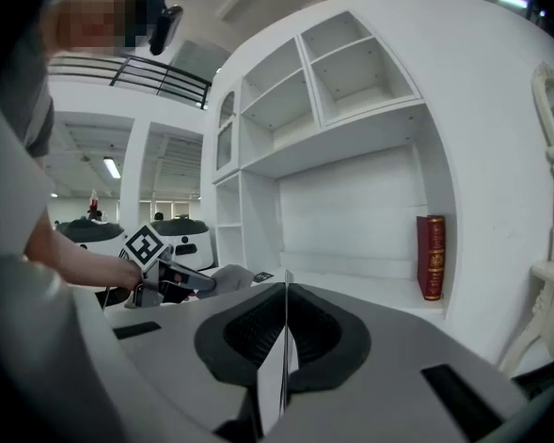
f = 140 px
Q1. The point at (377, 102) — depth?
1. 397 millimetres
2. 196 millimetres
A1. 1.

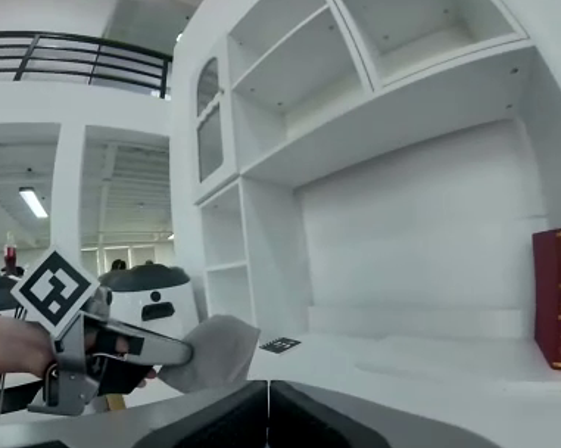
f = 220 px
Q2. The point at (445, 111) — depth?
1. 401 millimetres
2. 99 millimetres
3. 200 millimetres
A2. 1.

